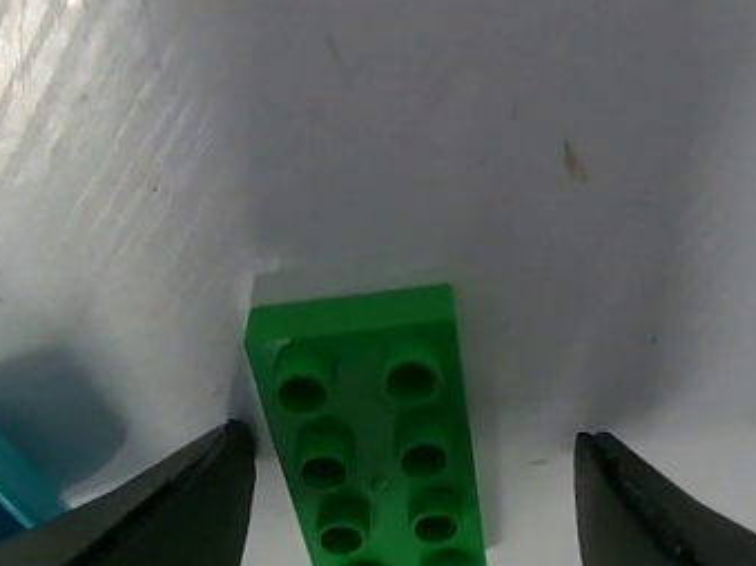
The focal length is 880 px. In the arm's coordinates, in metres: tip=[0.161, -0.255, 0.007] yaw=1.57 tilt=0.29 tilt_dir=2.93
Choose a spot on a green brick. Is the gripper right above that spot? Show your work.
Green brick: pixel (371, 446)
Where the gripper would land: (410, 443)
Gap right in the picture ≈ -0.006 m
Gap up in the picture ≈ 0.006 m
Picture right, in the arm's axes = (cos(yaw), sin(yaw)) = (cos(1.57), sin(1.57)) = (0.001, 1.000)
Picture up, in the arm's axes = (-sin(yaw), cos(yaw)) = (-1.000, 0.001)
Move = gap right × picture right + gap up × picture up = -0.006 × (0.001, 1.000) + 0.006 × (-1.000, 0.001) = (-0.006, -0.006) m
New position = tip + move = (0.161, -0.255) + (-0.006, -0.006) = (0.155, -0.261) m
Distance to move = √((-0.006)² + (-0.006)²) = 0.008 m
Lined up (within 0.02 m)? 0.008 < 0.02, so yes
